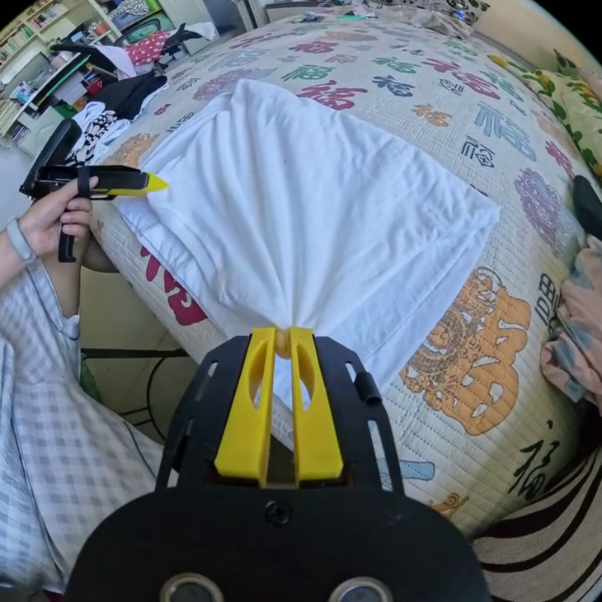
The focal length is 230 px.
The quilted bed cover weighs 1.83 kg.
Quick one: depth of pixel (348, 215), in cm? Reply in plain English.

It's about 24.5 centimeters away.

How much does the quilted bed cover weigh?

1.83 kg

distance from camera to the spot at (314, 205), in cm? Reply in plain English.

The spot at (314, 205) sits about 25.2 centimeters away.

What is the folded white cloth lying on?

A bed with a patterned quilted cover

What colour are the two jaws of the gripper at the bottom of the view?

Yellow

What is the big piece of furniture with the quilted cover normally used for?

It is normally used for sleeping or resting on.

